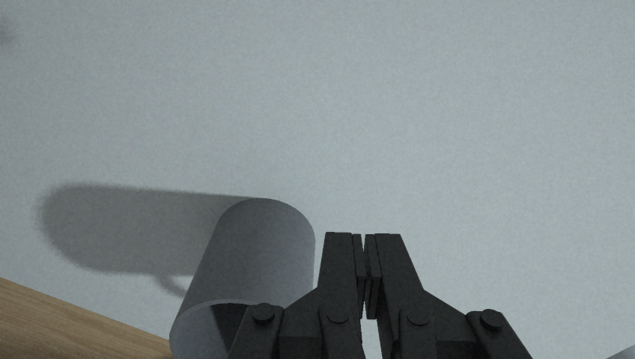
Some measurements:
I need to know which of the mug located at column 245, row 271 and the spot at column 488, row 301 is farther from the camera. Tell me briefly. Farther: the spot at column 488, row 301
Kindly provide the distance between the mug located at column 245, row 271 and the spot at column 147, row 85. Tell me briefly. ~137mm
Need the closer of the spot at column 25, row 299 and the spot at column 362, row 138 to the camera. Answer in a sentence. The spot at column 362, row 138 is the nearer one.
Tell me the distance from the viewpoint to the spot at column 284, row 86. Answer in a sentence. I'd say 256mm.
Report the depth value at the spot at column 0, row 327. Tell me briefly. Somewhere near 377mm.
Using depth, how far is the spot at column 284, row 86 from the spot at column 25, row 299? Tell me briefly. roughly 312mm
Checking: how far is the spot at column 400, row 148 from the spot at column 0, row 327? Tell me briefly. About 408mm, straight-line.
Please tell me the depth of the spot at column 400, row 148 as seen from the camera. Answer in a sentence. It's 275mm away.
